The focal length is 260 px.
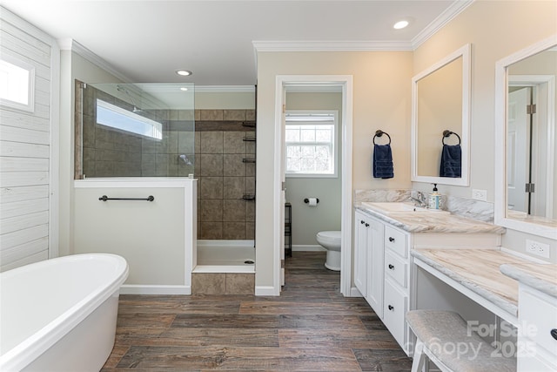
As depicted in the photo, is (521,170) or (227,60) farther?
(227,60)

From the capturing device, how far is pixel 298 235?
4031mm

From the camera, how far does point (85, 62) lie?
9.05 ft

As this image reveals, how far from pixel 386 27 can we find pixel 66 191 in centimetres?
337

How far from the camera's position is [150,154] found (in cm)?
279

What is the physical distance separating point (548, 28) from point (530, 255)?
1.19m

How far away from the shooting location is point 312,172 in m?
4.02

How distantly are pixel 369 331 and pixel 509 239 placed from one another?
117 centimetres

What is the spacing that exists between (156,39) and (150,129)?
879 millimetres

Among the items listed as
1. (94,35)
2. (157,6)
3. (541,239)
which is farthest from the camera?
(94,35)

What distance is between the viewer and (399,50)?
2.58 meters

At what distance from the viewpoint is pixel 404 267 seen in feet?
5.50

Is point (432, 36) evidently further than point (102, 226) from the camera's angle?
No

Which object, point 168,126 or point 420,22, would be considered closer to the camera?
point 420,22

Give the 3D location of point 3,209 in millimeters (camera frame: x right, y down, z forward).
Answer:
(-2161, 184, 2061)

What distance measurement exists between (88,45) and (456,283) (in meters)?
3.54

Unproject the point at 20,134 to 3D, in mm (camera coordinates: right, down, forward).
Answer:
(-2138, -425, 2176)

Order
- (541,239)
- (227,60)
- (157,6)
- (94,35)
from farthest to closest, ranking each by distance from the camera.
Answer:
(227,60) > (94,35) > (157,6) > (541,239)

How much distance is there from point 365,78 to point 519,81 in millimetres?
1290

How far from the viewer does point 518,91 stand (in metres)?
1.51

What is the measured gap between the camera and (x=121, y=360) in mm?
1740

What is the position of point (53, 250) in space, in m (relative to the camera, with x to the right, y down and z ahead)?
(-2.17, 0.62, 2.54)

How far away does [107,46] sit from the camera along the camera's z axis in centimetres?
260
